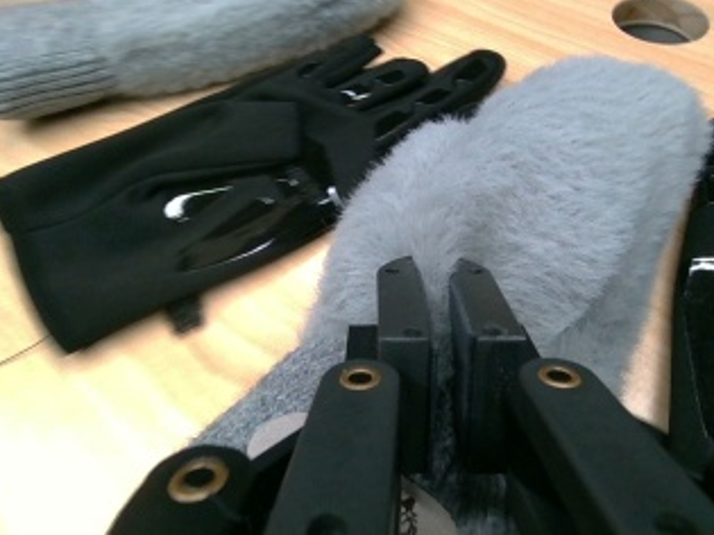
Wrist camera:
1. Splitting the image down the middle, would the left piece hold less or more of the black glove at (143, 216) than the right piece?
More
2. Would the black glove be in the half of this photo touching the neighbouring image if the neighbour went on the right?
No
